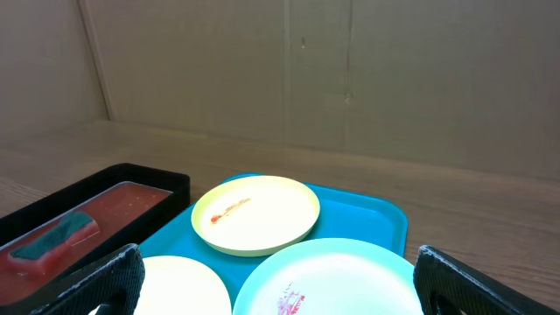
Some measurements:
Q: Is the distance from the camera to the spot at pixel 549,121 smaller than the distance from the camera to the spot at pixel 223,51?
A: Yes.
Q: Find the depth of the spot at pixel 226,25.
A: The camera is 0.657 metres from the spot at pixel 226,25.
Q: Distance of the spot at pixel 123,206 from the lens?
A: Maybe 0.466 metres.
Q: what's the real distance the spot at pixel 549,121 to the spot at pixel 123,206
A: Looks like 0.708 metres.
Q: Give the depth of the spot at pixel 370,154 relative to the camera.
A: Looks like 0.611 metres.
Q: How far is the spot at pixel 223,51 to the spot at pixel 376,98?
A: approx 0.377 metres
